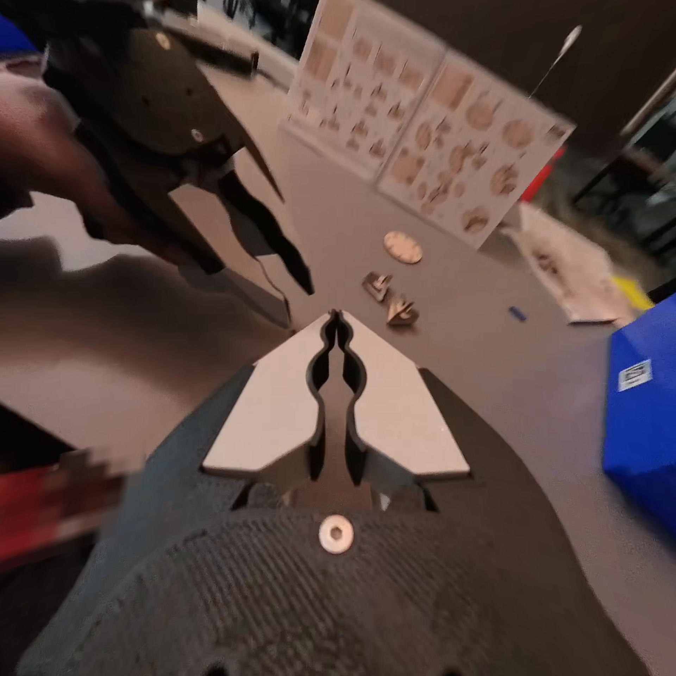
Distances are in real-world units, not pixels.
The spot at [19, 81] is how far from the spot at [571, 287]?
around 24.4 inches
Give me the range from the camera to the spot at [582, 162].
around 183.6 inches
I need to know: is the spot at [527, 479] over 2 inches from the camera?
yes
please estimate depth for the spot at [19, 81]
around 5.2 inches
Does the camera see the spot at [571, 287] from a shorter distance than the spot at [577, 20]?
no
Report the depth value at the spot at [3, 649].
around 4.3 inches
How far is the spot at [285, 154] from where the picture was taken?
around 15.4 inches
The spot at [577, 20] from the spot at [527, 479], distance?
around 20.5 inches
